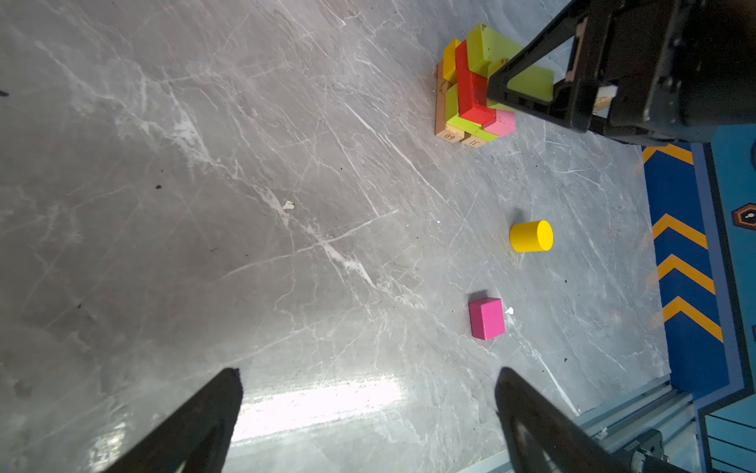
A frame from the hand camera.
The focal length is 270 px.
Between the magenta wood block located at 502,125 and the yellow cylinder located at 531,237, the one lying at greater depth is the yellow cylinder.
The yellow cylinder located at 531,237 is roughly 3 centimeters across.
